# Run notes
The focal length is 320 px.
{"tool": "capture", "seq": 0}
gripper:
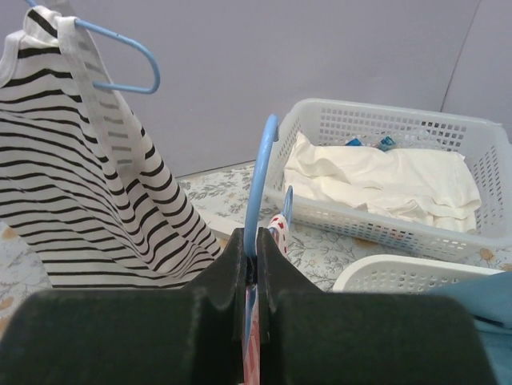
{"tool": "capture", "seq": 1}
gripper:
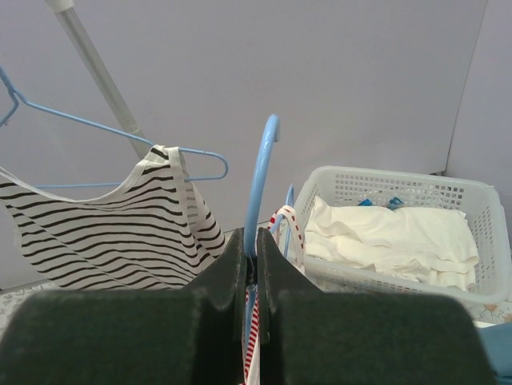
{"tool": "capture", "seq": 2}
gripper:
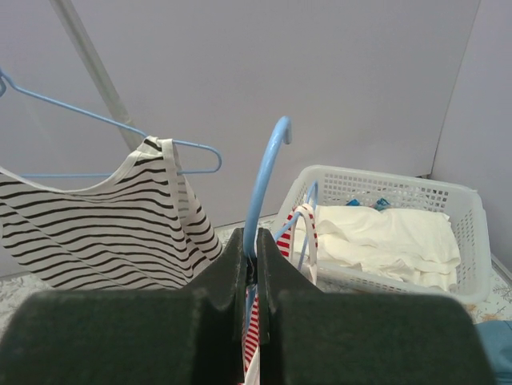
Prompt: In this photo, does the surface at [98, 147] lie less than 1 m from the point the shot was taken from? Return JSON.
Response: {"value": true}

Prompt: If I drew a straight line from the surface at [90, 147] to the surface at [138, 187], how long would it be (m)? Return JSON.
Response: {"value_m": 0.31}

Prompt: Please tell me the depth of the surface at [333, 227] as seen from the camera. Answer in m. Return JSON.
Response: {"value_m": 0.61}

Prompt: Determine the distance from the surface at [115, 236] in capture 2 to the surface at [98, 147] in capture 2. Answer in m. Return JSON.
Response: {"value_m": 0.25}

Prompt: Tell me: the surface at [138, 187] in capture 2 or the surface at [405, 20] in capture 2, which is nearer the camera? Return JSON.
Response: {"value": "surface at [138, 187] in capture 2"}

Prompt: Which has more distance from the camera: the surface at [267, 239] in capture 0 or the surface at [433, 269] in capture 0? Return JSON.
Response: {"value": "surface at [433, 269] in capture 0"}

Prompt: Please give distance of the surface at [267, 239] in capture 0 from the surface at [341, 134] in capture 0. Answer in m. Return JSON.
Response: {"value_m": 0.53}

